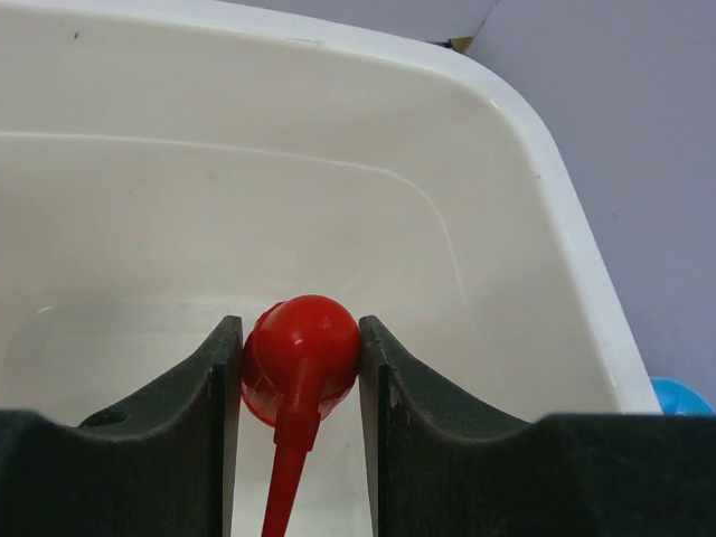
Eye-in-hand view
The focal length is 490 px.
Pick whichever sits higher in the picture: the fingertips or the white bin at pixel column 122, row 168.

the white bin at pixel column 122, row 168

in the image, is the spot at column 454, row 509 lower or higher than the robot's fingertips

lower

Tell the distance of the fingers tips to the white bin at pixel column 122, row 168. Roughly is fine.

roughly 9 centimeters

